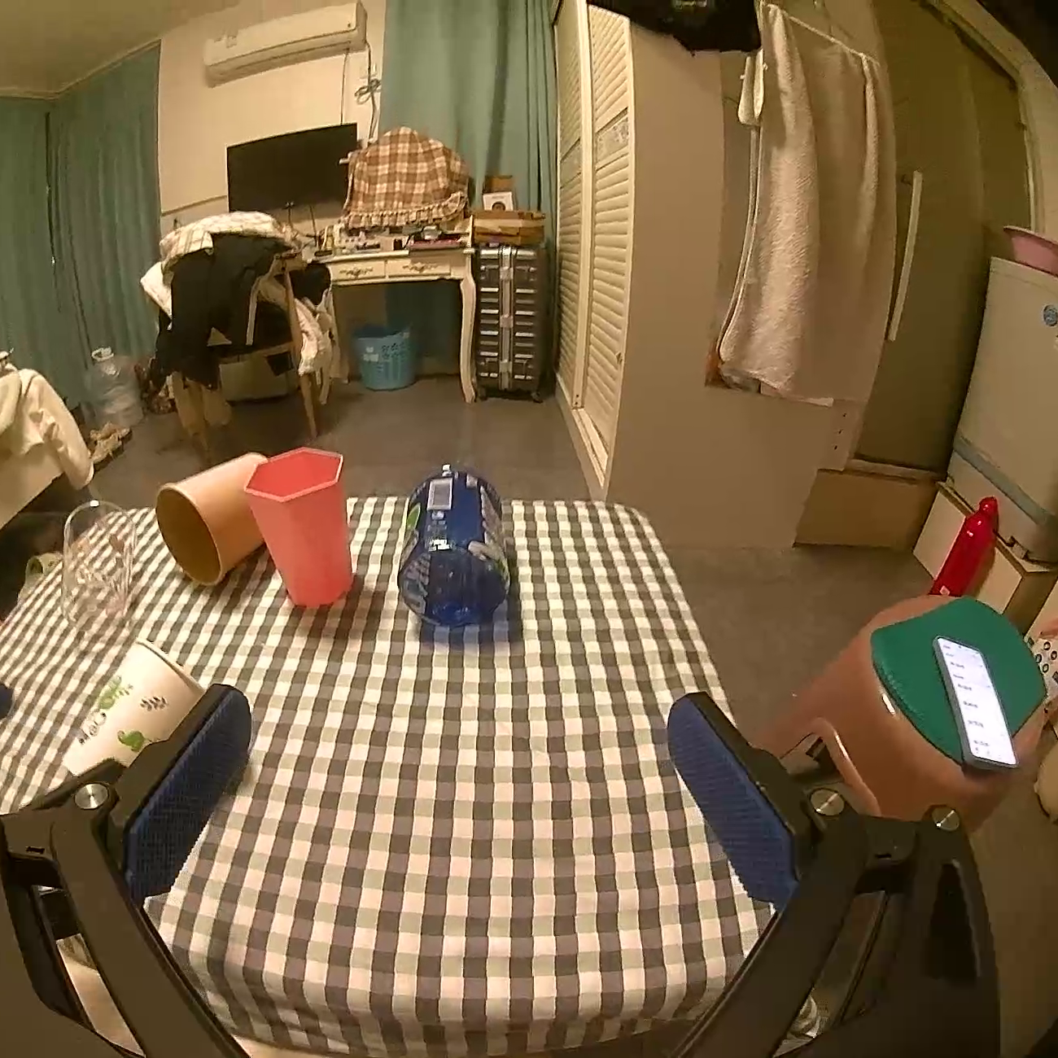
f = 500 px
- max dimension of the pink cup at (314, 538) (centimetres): 10.8
